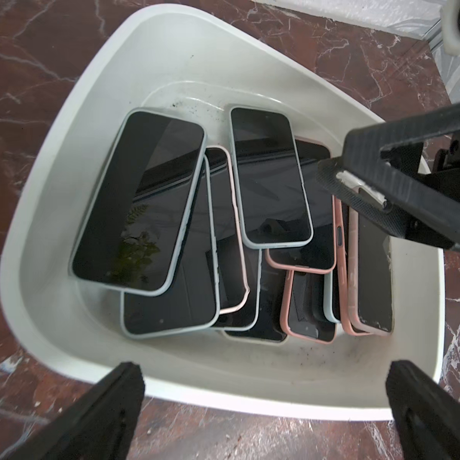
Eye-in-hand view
**Question:** What is the distance between the camera and the pink-cased phone at (274, 264)?
Options: 50.9 cm | 12.1 cm | 24.8 cm
**Answer:** 24.8 cm

**Question:** Is the pink-cased phone at (274, 264) to your left, gripper-wise?
Options: Yes | No
**Answer:** No

